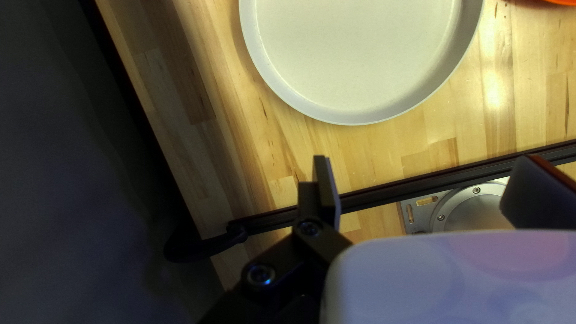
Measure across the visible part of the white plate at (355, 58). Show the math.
Physical size ~ 22.5 cm
Opposite edges: (253, 62), (459, 62)
Size in the image = 459 - 253 = 206 px
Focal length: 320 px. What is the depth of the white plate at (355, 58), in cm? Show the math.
Distance = focal length * physical size / size in the image = 320 * 22.5 / 206 = 35.0 cm
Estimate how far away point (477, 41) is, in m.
0.355
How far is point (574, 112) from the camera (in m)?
0.379
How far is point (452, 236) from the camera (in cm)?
7.9
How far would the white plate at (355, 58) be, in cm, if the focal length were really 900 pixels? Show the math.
Distance = focal length * physical size / size in the image = 900 * 22.5 / 206 = 98.3 cm
